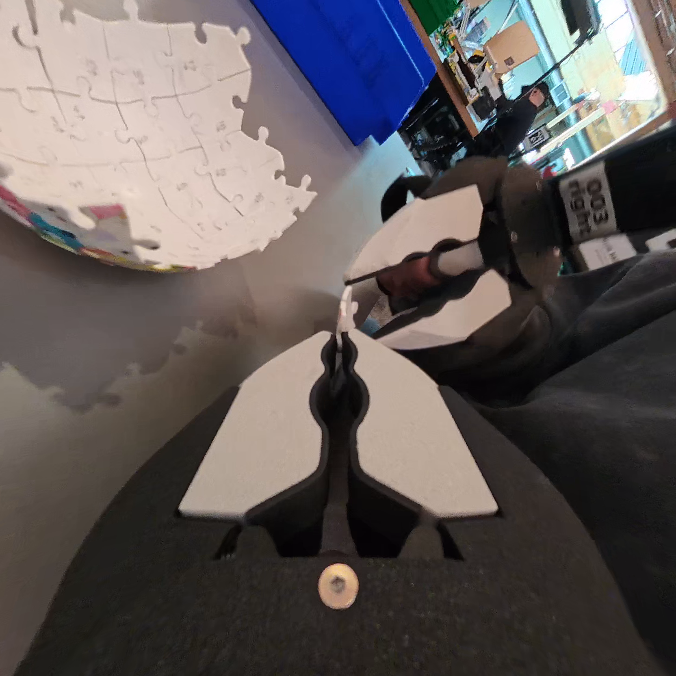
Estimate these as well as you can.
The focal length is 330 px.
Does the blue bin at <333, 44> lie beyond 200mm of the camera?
yes
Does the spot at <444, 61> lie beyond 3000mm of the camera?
no
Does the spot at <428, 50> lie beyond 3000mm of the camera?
no
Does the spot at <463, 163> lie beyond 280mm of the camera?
no
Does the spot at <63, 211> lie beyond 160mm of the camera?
no
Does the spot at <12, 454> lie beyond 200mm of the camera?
no
